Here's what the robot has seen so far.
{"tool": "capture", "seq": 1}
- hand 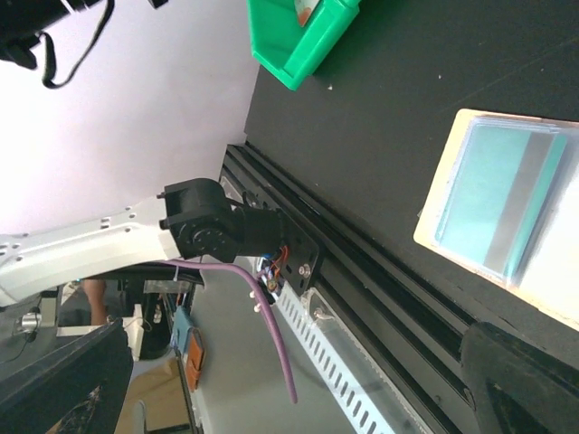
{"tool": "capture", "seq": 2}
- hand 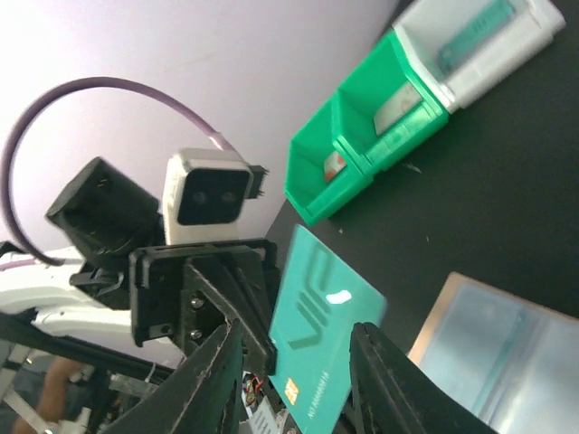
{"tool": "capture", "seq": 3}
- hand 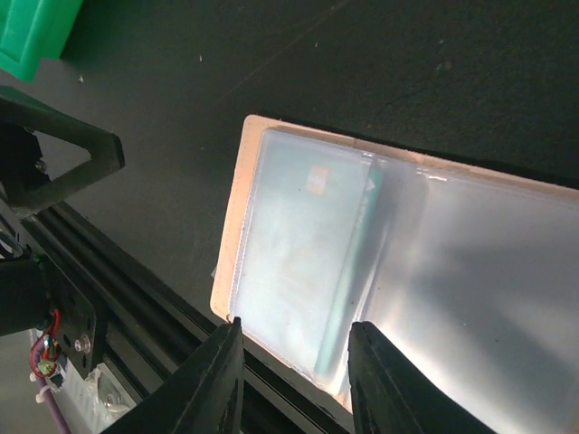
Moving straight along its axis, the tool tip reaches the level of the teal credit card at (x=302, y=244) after 0.055 m.
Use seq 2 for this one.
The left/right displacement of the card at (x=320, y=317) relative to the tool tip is 0.010 m right.
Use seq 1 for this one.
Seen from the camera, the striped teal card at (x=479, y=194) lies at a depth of 0.232 m.
